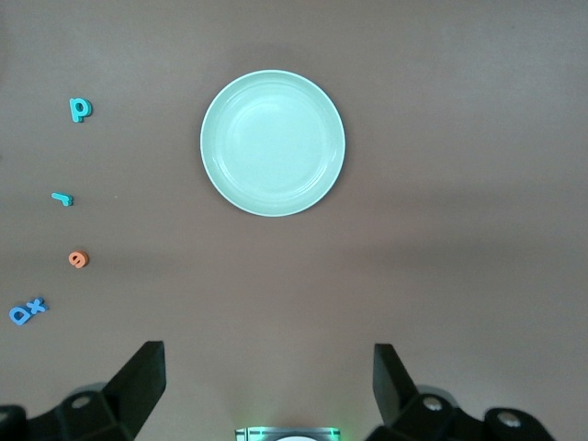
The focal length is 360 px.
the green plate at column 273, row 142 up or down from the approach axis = up
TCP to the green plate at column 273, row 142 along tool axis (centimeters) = 36.1
